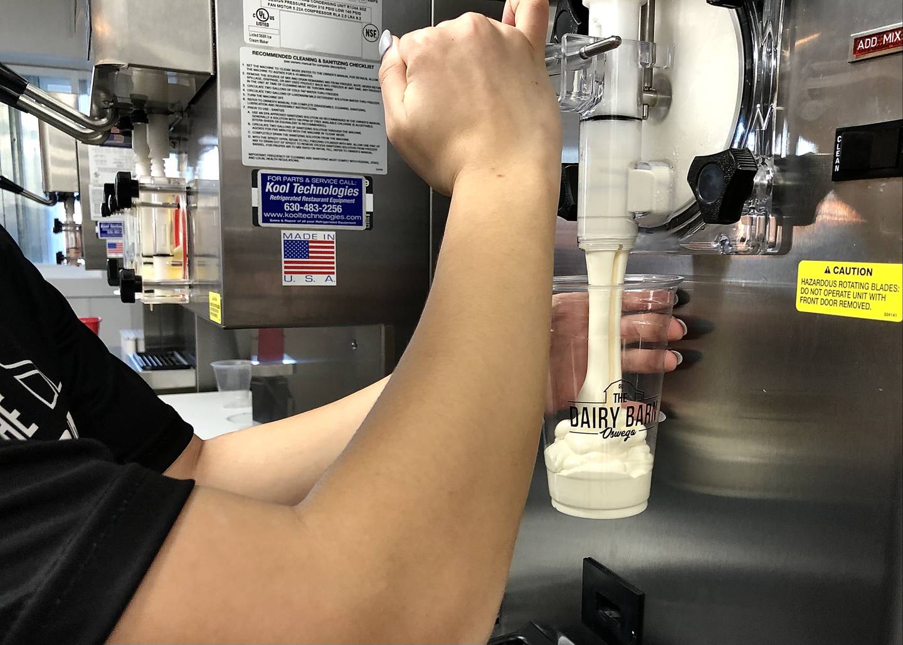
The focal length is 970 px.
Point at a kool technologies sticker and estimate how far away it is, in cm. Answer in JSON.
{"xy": [311, 200], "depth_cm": 84.5}
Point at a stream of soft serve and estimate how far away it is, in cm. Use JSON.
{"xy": [604, 325], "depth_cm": 60.5}
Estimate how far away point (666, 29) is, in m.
0.62
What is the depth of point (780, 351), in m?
0.58
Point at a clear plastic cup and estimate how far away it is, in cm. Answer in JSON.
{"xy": [606, 392], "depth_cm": 60.7}
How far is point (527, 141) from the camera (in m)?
0.55
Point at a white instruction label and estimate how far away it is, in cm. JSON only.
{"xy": [311, 112], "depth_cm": 82.9}
